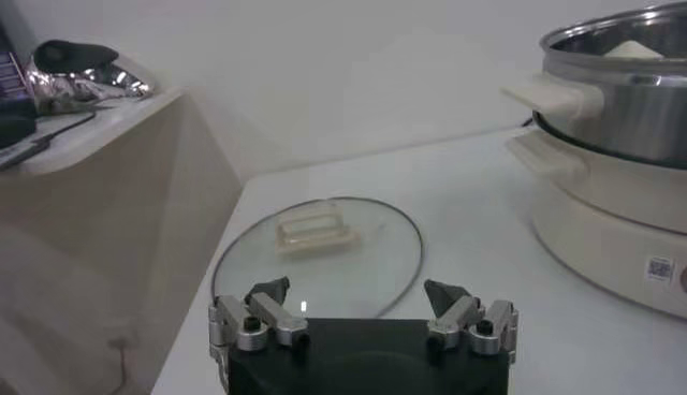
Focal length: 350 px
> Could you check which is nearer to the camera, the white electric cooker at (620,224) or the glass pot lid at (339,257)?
the white electric cooker
